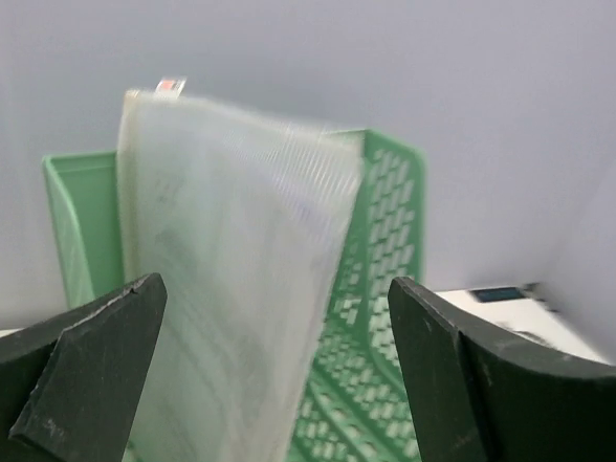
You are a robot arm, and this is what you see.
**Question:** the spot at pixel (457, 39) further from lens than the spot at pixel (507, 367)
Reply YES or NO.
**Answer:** YES

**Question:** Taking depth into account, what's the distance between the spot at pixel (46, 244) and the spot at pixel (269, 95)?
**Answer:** approximately 29.6 cm

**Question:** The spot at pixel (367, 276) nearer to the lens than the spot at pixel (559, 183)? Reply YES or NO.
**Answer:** YES

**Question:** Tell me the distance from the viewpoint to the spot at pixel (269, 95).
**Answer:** approximately 44.0 cm

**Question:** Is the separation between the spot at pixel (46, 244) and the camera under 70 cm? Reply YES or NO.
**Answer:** YES

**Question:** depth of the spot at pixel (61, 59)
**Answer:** approximately 35.8 cm

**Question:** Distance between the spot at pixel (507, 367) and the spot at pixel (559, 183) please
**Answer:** approximately 70.9 cm

